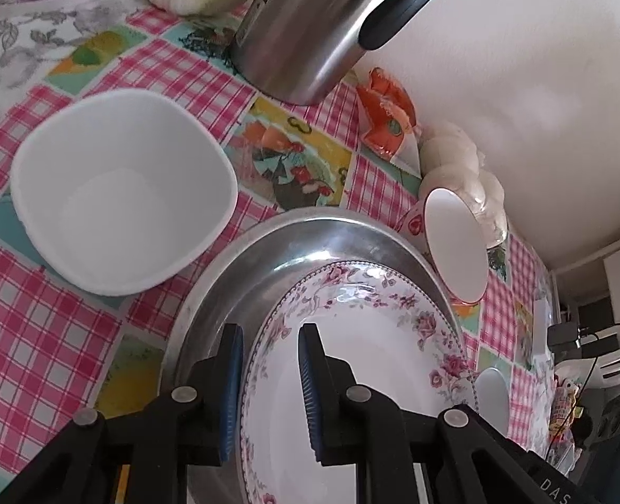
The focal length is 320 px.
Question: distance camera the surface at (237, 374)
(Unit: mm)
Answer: 97 millimeters

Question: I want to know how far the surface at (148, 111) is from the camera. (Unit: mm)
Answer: 158 millimeters

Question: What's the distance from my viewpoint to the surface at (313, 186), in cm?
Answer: 28 centimeters

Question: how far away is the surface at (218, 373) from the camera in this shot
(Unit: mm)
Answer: 86 millimeters

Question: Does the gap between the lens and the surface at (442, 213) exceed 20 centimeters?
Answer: Yes

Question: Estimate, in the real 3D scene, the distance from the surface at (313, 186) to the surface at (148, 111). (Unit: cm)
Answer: 16 centimeters

